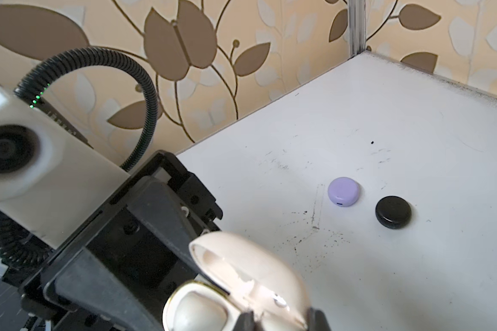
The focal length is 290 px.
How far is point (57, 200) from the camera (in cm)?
14.4
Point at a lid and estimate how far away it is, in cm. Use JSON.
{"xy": [264, 285], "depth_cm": 10.2}
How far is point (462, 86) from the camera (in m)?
0.606
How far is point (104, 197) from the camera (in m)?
0.168
